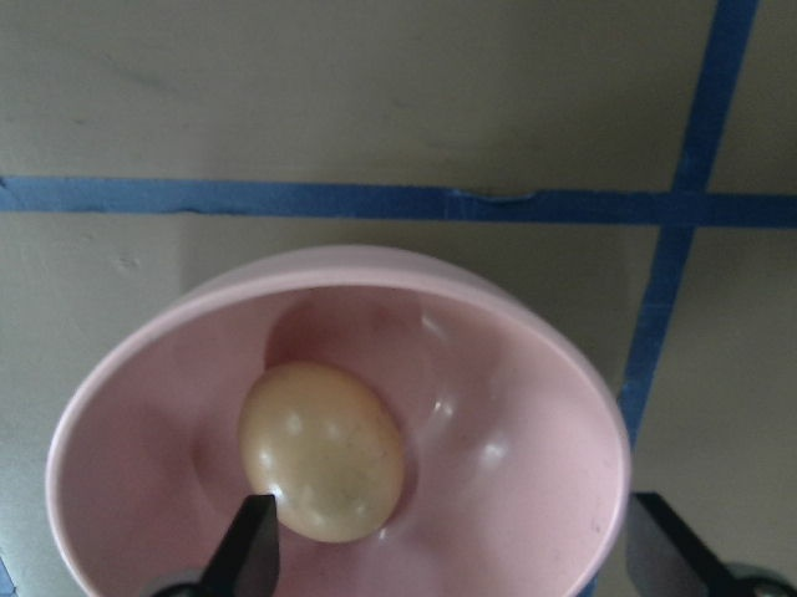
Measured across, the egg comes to 5 centimetres.
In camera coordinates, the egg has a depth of 16 centimetres.
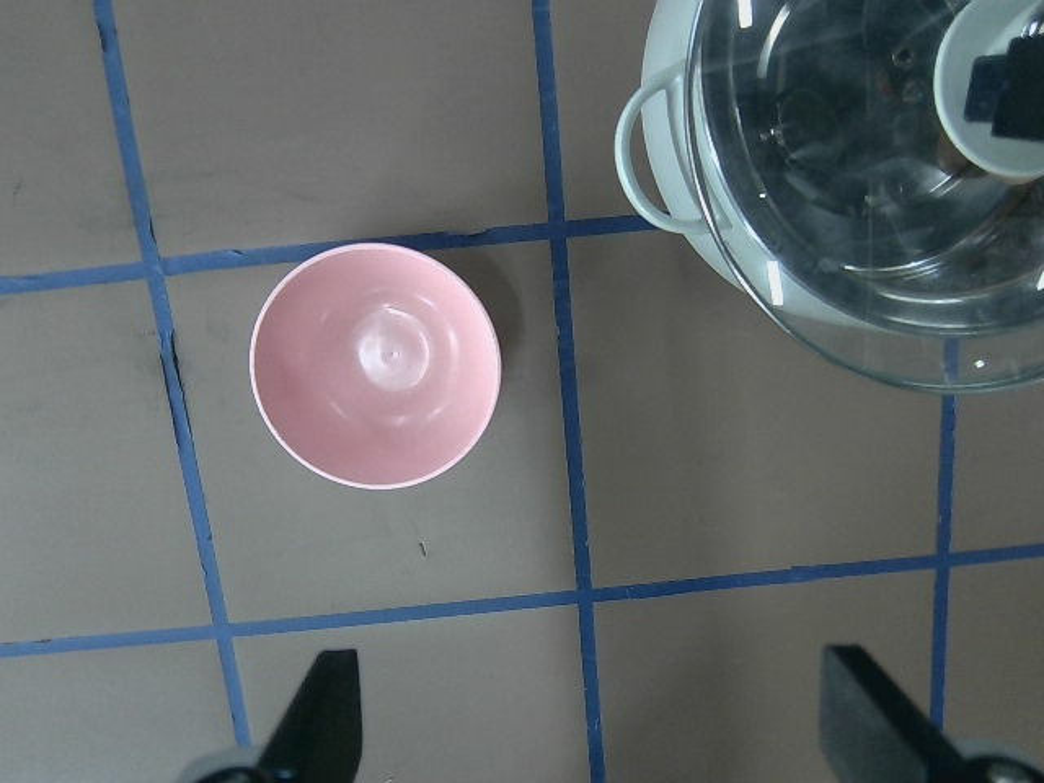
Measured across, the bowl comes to 13 centimetres.
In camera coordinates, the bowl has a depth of 45 centimetres.
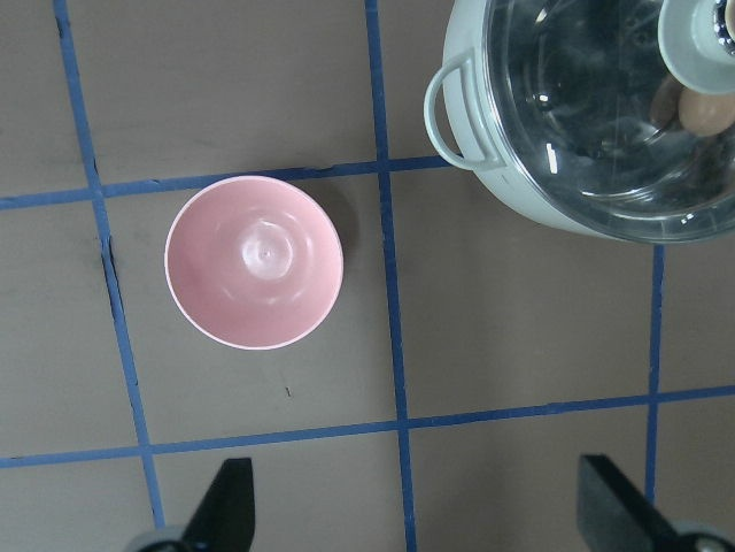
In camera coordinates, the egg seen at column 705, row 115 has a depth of 38 centimetres.
